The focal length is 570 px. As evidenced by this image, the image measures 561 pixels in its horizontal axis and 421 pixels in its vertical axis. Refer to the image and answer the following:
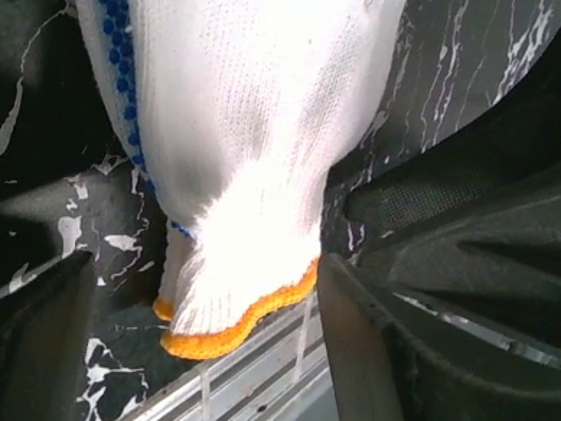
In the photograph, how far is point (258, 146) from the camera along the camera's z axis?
0.539 ft

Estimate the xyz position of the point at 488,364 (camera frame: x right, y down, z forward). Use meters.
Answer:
(0.027, 0.020, 0.080)

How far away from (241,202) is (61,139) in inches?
2.17

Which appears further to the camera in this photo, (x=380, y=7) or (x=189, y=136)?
(x=380, y=7)

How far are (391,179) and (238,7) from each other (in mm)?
120

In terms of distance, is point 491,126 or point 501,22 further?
point 501,22

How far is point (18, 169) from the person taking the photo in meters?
0.128

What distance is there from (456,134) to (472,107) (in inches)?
5.20

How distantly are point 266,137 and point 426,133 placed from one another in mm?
173

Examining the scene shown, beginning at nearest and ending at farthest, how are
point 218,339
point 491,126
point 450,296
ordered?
point 218,339 < point 450,296 < point 491,126

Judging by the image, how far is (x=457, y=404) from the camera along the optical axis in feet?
0.228

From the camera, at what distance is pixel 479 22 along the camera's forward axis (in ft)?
1.017

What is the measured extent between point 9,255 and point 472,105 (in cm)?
29.4

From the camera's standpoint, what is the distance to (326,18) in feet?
0.557

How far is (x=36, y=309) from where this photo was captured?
0.098m

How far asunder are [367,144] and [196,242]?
0.131 metres

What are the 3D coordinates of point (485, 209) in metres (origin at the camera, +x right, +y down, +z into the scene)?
(0.064, 0.000, 0.188)

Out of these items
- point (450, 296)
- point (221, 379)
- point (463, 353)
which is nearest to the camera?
point (463, 353)

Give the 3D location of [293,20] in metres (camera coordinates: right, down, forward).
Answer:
(0.004, -0.053, 0.159)

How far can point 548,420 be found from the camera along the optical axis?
5.2cm

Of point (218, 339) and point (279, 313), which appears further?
point (279, 313)

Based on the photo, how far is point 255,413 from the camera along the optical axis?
297 millimetres

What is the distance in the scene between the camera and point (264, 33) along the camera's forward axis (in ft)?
0.495
